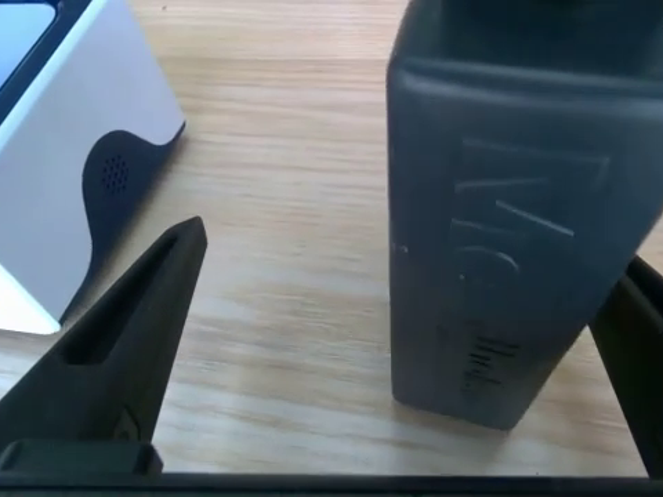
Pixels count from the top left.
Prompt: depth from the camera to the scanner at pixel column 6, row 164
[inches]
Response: Depth: 4.8 inches.

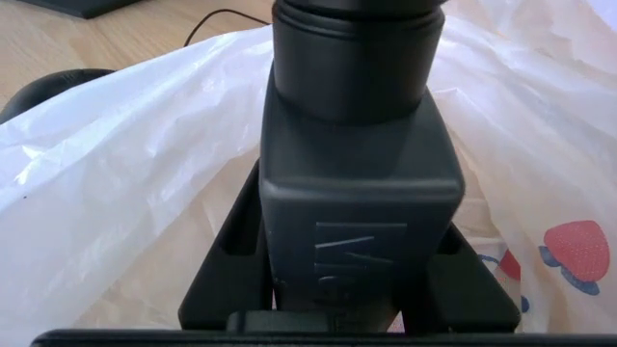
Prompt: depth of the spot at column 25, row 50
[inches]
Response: Depth: 8.9 inches.

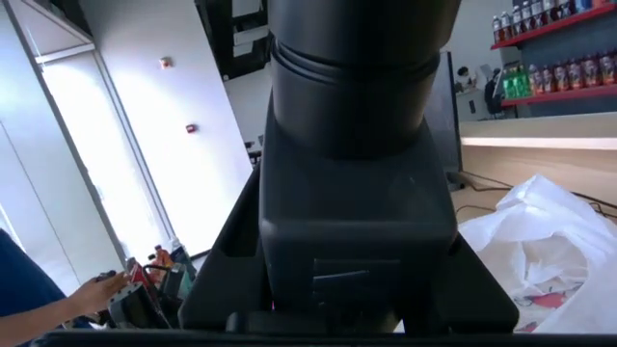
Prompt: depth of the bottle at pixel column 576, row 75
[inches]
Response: Depth: 63.3 inches.

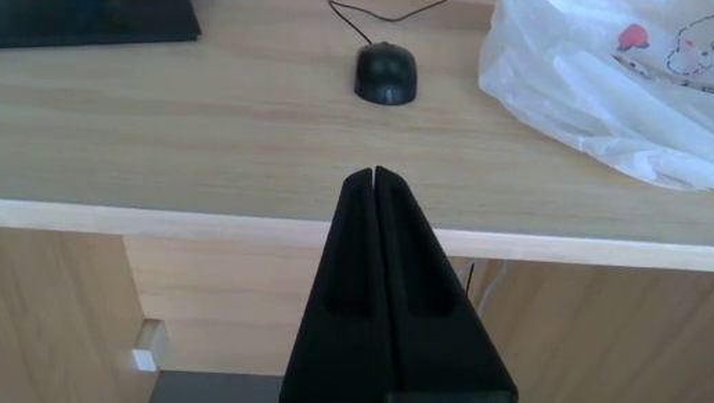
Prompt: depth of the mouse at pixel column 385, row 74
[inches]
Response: Depth: 14.0 inches.

